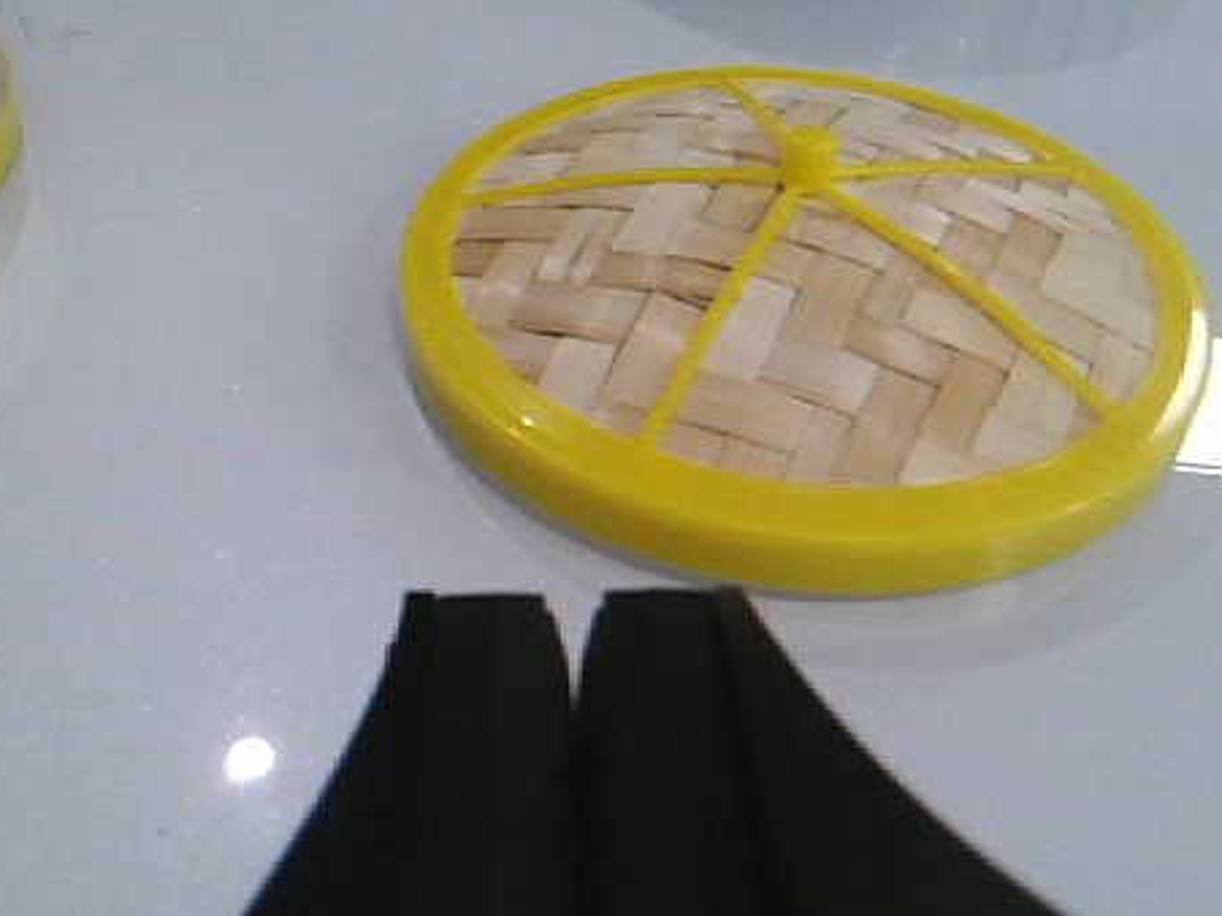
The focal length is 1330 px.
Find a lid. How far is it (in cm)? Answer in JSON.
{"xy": [789, 329], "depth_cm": 32.1}
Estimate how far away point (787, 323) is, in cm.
32.2
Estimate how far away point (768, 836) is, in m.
0.077
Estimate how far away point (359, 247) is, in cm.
39.9
